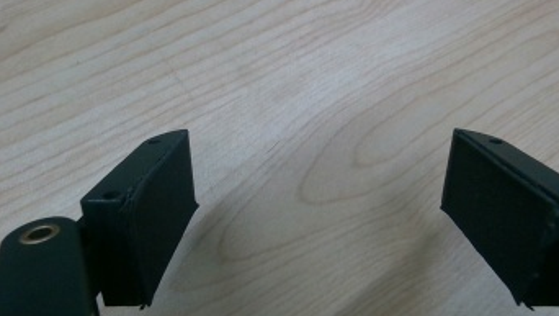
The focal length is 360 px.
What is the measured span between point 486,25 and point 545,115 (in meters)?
0.044

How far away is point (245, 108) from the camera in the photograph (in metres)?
0.127

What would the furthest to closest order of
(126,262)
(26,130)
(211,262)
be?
1. (26,130)
2. (211,262)
3. (126,262)

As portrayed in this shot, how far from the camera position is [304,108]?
0.126 m

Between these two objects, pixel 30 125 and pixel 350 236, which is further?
pixel 30 125

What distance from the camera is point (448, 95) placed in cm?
12.6

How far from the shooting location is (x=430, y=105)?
124mm

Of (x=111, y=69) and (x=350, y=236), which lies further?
(x=111, y=69)

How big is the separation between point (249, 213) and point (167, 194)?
34mm

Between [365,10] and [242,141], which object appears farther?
[365,10]

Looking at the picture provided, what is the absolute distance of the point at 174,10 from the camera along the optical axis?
0.148m

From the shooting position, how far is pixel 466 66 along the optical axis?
0.131m

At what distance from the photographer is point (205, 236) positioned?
10.8 cm

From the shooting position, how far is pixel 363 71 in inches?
5.18

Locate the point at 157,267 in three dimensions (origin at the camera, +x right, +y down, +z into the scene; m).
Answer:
(-0.026, 0.023, 0.077)

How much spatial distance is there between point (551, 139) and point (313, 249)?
9.0 cm

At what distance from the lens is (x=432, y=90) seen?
0.127m

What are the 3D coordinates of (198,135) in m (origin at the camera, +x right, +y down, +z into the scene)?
(-0.028, -0.008, 0.123)

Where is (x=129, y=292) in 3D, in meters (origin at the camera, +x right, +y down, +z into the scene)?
(-0.030, 0.026, 0.072)

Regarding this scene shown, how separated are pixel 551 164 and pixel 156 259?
4.86 inches

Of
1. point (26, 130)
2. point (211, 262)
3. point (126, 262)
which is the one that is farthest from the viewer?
point (26, 130)

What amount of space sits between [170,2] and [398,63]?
0.320 ft

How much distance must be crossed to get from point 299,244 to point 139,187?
5.3cm
